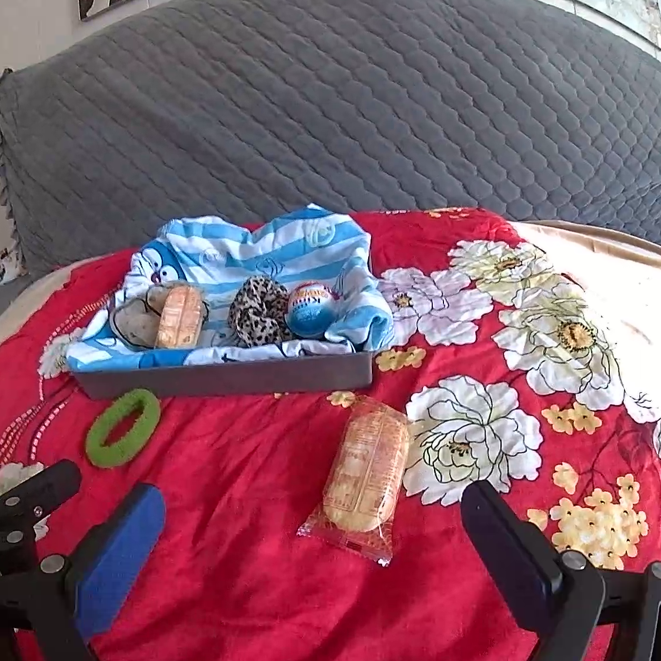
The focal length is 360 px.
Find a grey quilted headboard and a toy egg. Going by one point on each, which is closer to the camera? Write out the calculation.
Grey quilted headboard: pixel (258, 100), depth ≈ 52.0 cm
Toy egg: pixel (310, 310), depth ≈ 31.3 cm
Depths: 31.3 < 52.0
Closer: toy egg
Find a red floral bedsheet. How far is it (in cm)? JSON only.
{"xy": [245, 626], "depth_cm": 16.2}
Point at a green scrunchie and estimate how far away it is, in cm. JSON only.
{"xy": [104, 456], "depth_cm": 26.4}
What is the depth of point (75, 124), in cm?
50.3
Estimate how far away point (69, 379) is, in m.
0.36
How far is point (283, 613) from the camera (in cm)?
16.8
